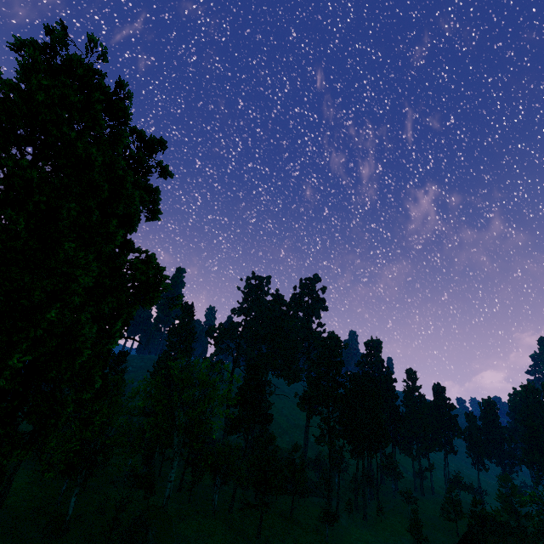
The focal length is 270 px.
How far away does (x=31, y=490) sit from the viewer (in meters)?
42.8

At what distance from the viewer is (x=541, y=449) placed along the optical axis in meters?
76.4

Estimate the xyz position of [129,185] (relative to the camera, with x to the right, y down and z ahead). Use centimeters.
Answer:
(-655, -397, 1251)

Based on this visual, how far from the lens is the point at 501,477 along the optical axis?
213 ft

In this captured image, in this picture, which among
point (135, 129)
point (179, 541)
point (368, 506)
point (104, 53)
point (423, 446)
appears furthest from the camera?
point (423, 446)

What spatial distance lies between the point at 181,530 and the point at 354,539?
31538 millimetres

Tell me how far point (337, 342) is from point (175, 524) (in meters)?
45.8

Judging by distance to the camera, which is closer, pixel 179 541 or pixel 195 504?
pixel 179 541

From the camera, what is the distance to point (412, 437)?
79.3 metres

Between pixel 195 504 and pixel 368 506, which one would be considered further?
pixel 368 506

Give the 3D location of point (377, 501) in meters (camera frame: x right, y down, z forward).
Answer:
(25.24, 54.84, 64.88)

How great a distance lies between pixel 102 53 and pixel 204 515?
56343 mm

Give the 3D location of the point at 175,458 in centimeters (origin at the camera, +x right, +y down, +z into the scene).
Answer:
(-1435, 2776, 4047)

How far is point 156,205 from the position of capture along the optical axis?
2409cm

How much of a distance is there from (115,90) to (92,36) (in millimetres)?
2156

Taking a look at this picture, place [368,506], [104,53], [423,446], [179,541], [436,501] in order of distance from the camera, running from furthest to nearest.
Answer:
[423,446] → [436,501] → [368,506] → [179,541] → [104,53]

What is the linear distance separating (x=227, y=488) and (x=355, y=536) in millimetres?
27197

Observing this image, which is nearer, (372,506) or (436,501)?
(372,506)

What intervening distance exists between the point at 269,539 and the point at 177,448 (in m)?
20.0

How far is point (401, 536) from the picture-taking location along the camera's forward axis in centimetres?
5538

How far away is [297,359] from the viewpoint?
75.9m

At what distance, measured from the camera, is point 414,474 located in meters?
78.1

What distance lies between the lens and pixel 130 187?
1283 cm
